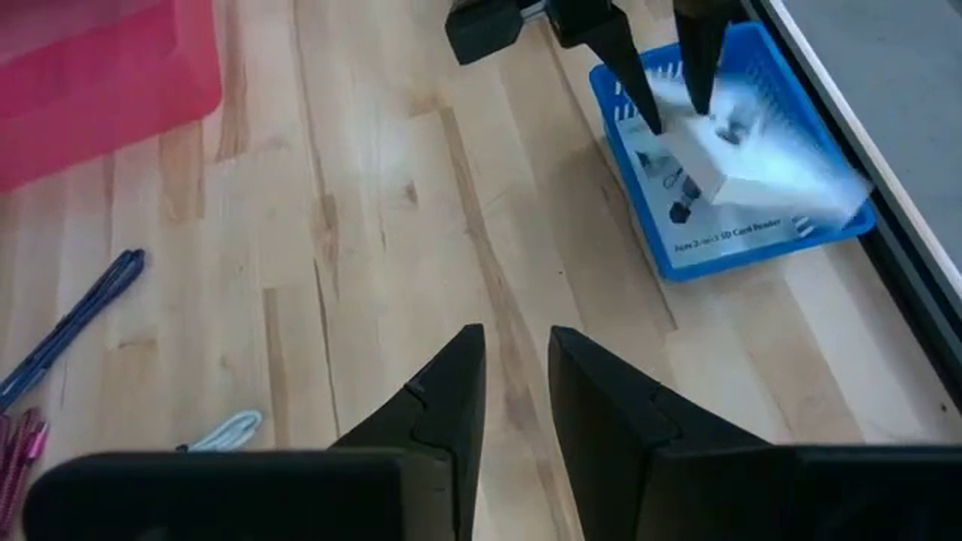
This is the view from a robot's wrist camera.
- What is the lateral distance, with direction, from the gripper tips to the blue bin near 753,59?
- 16.8 centimeters right
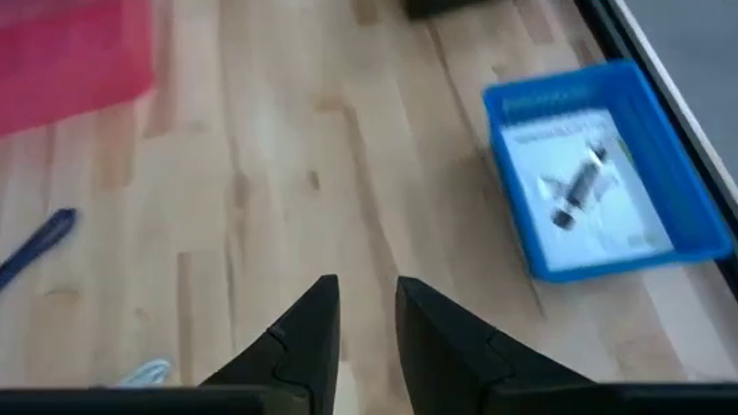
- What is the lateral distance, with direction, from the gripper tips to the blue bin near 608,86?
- 19.7 centimeters right
